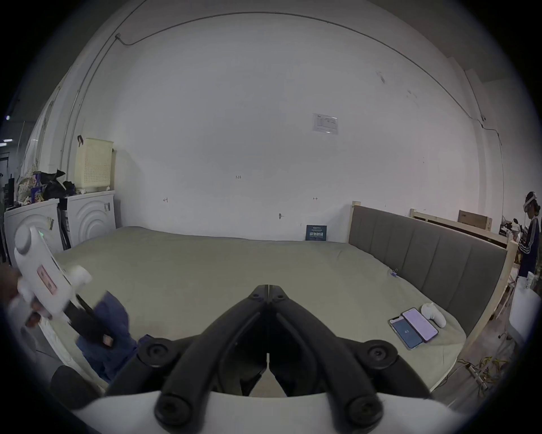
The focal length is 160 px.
(1) Would point (x=350, y=134) be more than 3000 millimeters from the camera in this shot?
Solution: no
(2) Find the real distance, not the image one, between point (x=349, y=236) and point (x=350, y=134).
Solution: roughly 873 millimeters
(3) Camera-to-point (x=137, y=217) range?
Solution: roughly 1183 millimeters
(4) I want to know how far point (x=230, y=104) is from the camera.
Solution: roughly 1072 millimeters
(5) Along the viewing direction, how far away is point (x=310, y=208)?
Solution: roughly 1248 millimeters
